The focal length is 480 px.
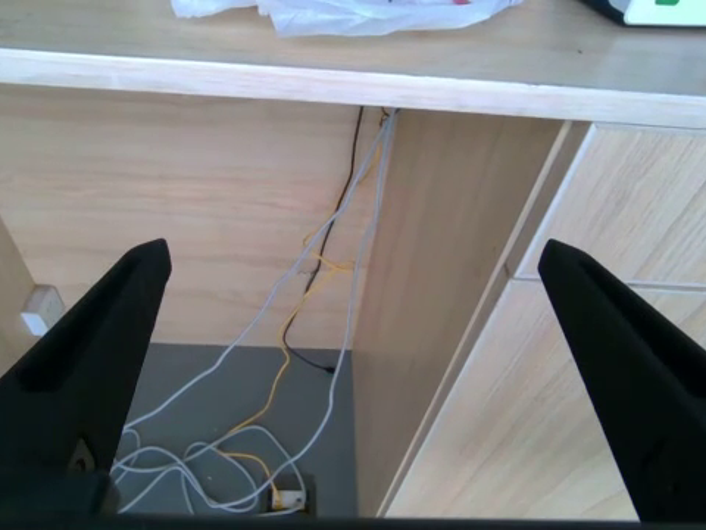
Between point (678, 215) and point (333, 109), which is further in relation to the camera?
point (333, 109)

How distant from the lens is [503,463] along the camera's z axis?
0.647 m

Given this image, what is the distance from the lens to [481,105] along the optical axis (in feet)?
0.898

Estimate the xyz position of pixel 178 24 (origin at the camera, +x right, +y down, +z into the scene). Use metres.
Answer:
(-0.103, -0.142, 0.282)

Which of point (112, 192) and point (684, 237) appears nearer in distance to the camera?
point (684, 237)

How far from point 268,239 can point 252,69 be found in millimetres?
765

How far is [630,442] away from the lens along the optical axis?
0.317 ft

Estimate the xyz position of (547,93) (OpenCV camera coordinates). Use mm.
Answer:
(105, -92, 270)

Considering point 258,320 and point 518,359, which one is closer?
point 518,359

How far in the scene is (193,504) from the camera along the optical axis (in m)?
1.007

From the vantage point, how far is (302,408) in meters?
1.153

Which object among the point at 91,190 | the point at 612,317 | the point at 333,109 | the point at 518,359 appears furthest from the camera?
the point at 91,190

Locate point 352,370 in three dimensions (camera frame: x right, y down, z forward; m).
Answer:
(-0.003, 0.267, 1.218)

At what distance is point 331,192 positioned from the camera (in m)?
0.921

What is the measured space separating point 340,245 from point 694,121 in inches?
29.48

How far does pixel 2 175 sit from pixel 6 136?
3.74 inches

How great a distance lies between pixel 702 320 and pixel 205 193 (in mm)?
784

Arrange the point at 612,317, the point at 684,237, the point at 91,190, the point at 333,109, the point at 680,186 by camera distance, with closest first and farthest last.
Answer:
the point at 612,317, the point at 680,186, the point at 684,237, the point at 333,109, the point at 91,190

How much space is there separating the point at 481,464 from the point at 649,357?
0.618 m

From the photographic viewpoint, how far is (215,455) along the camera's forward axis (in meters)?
1.070

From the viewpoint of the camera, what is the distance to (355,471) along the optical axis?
3.555 ft

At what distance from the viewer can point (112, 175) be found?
0.887 m

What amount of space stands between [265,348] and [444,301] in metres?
0.798
